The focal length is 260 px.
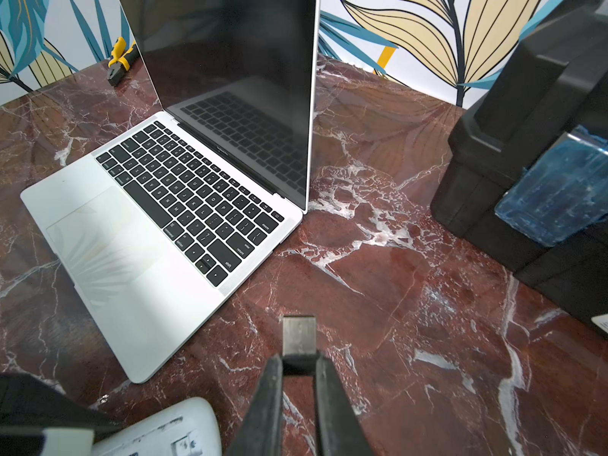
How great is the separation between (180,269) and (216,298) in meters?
0.05

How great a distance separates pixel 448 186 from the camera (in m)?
0.25

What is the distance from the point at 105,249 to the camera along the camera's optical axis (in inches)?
10.88

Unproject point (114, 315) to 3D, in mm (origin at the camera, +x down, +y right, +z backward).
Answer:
(77, -179, -238)

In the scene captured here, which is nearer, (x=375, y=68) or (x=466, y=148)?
(x=466, y=148)

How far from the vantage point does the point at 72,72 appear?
1.786ft

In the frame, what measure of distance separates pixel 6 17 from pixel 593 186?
835 mm

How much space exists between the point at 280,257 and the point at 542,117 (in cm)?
22.9

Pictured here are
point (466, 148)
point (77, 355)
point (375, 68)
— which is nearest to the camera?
point (466, 148)

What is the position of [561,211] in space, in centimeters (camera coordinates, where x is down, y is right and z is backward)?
(-1.1, 17.6, -17.9)

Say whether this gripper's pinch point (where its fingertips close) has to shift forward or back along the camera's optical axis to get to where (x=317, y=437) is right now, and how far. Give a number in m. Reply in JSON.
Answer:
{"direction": "back", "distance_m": 0.035}

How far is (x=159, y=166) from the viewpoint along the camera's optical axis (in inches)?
13.43

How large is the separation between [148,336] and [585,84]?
34.9 centimetres

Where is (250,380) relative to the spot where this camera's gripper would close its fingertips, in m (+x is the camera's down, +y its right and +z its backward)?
(0.071, -0.044, -0.122)

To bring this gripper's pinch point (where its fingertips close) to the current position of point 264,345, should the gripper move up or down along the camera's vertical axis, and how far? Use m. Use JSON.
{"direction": "down", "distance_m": 0.049}

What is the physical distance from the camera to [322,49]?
0.53 m

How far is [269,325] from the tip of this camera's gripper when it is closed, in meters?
0.15

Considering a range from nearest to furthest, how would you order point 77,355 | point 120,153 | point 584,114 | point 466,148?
point 584,114 → point 466,148 → point 77,355 → point 120,153

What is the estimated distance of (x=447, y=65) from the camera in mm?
410

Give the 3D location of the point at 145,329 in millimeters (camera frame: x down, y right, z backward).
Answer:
(86, -145, -231)

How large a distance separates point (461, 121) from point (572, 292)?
0.16 meters

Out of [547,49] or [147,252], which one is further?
[147,252]

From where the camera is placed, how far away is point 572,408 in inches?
8.05

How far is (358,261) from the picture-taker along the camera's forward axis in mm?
273

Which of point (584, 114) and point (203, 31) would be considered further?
point (203, 31)

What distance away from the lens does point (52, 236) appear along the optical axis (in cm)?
28.6

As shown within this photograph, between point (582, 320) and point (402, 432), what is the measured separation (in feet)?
0.61
